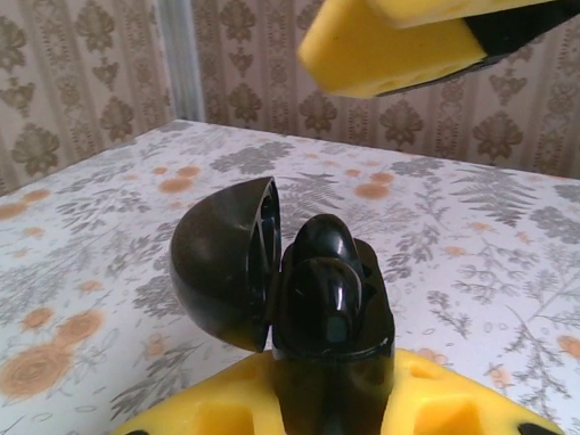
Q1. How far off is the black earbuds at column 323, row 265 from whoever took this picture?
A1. Roughly 0.072 m from the viewpoint.

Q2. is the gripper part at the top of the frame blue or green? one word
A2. Yellow

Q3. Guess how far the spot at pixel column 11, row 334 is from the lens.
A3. Looks like 0.344 m.

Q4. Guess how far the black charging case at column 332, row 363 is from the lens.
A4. I'd say 0.064 m.

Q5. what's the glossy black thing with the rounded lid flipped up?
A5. It looks like an open earbud charging case.

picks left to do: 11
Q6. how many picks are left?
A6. There are 11 picks left.

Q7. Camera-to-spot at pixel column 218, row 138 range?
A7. Somewhere near 0.697 m.

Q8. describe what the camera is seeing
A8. A glossy black case with its lid open sits by yellow gripper parts, over a white floral-patterned surface with patterned wallpaper behind.

